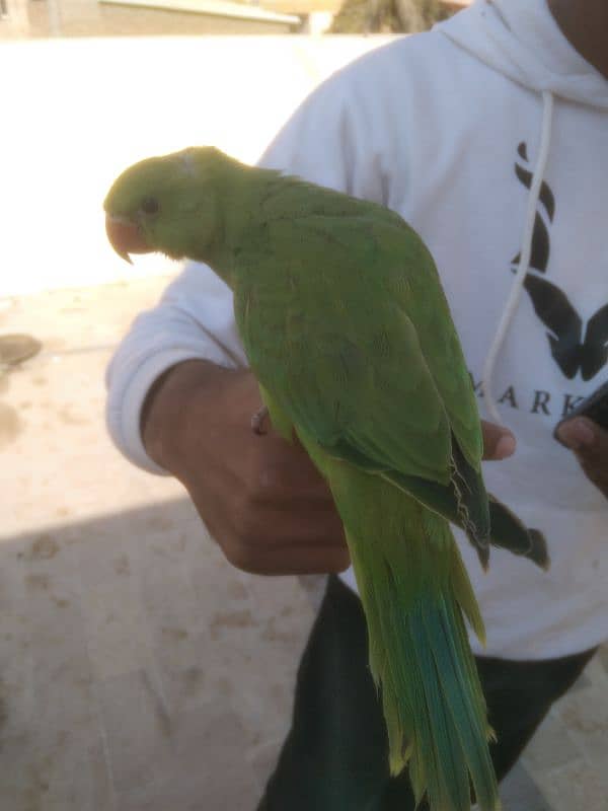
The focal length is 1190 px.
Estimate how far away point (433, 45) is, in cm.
62.8
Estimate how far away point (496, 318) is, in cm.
61.4
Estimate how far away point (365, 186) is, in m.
0.621
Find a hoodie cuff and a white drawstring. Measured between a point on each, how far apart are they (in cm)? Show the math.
Hoodie cuff: pixel (137, 397), depth ~ 61.5 cm
White drawstring: pixel (522, 257), depth ~ 60.7 cm
Difference in the image plane ~ 21.0 cm
Depth difference = 61.5 - 60.7 = 0.8 cm
Straight-line distance = sqrt(difference in the image plane**2 + depth difference**2) = sqrt(21.0**2 + 0.8**2) = 21.0 cm
